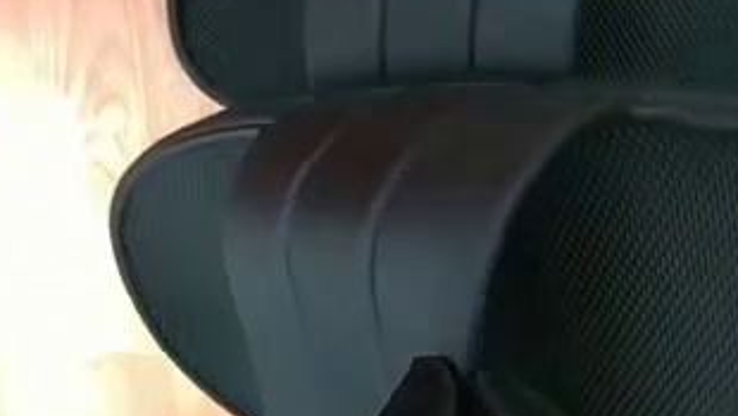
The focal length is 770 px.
Q: Camera distance of the spot at pixel (x=251, y=29) in metres? Round it. Number only.
A: 0.24
Q: distance from the spot at pixel (x=622, y=67) to the spot at pixel (x=184, y=317) in metres? Round it. Number only.
A: 0.13
Q: Need the farther of the spot at pixel (x=184, y=317) and the spot at pixel (x=55, y=303) from the camera.
A: spot at pixel (x=55, y=303)
Q: Give me the range from the camera to the spot at pixel (x=622, y=67). In metres, please. Round it. Number only.
A: 0.19
Q: Estimate the distance from the camera to the spot at pixel (x=339, y=167). In metres, please. Round it. Number only.
A: 0.15
Q: Depth of the spot at pixel (x=513, y=93) from the viewer in metres? Round it. Number only.
A: 0.15
Q: How far into the scene is the spot at pixel (x=641, y=10), counting from the camera in metres? Round it. Number only.
A: 0.19
